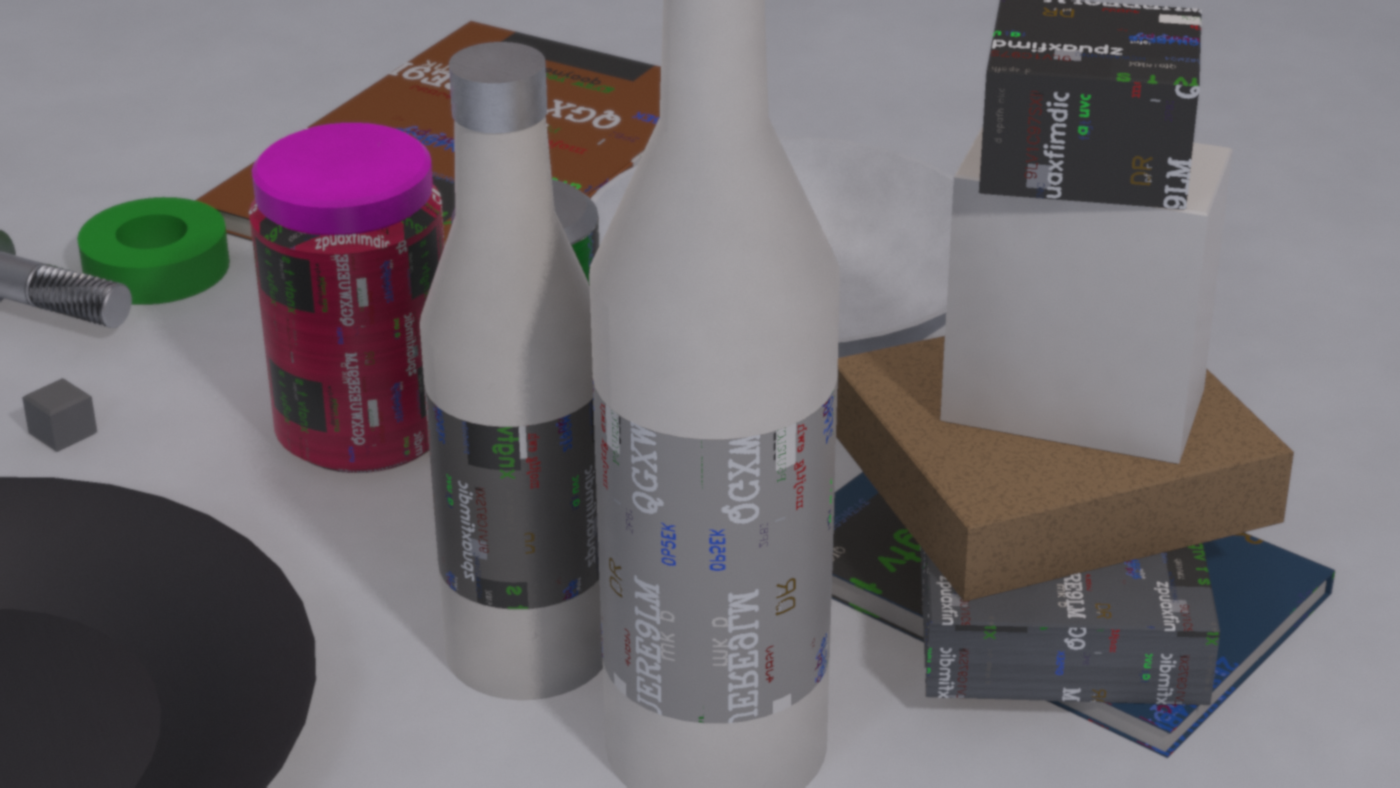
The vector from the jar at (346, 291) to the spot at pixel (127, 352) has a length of 0.17 m.
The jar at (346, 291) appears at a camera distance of 0.96 m.
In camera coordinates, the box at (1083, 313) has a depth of 0.86 m.
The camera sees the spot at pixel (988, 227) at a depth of 0.85 m.
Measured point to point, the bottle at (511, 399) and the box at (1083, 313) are 0.20 m apart.
